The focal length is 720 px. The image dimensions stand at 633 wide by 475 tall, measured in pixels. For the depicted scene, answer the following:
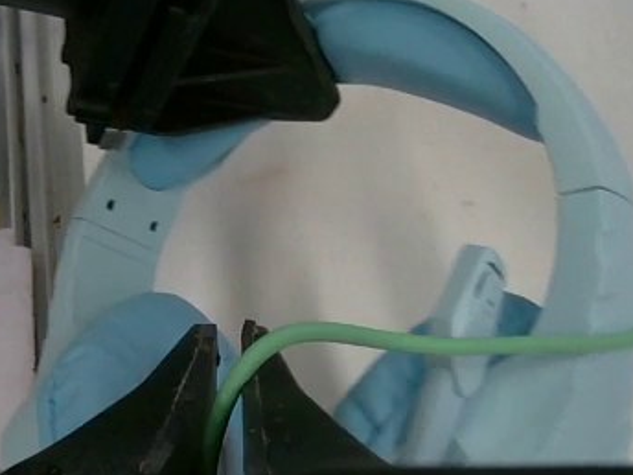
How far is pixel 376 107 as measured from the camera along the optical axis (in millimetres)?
406

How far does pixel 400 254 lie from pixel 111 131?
0.664 feet

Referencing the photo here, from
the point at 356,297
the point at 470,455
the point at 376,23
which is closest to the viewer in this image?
the point at 470,455

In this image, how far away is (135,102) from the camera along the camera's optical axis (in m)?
0.20

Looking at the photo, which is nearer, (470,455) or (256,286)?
(470,455)

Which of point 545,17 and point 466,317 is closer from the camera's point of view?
point 466,317

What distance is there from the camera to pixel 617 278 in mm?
177

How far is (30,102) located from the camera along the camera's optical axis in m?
0.45

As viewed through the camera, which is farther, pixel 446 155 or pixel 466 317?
pixel 446 155

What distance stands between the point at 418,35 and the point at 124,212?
0.386ft

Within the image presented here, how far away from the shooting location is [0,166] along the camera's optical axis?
42.2 centimetres

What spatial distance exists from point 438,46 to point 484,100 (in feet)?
0.07

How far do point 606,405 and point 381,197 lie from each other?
225 mm

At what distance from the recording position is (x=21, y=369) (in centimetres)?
37.2

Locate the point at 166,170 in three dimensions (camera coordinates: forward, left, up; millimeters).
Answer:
(257, 54, 24)

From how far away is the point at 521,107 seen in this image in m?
0.21

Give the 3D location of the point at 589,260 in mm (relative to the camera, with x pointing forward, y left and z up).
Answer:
(176, -64, -6)

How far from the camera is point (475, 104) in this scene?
21.9 centimetres

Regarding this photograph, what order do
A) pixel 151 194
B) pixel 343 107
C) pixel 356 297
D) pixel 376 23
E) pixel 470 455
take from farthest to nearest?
pixel 343 107 > pixel 356 297 > pixel 151 194 > pixel 376 23 > pixel 470 455

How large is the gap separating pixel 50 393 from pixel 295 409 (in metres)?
0.14

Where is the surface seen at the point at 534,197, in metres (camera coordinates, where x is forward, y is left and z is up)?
(0.376, -0.110, 0.020)

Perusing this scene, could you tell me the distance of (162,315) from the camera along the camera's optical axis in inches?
9.32

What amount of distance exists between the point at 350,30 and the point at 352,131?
17.5cm
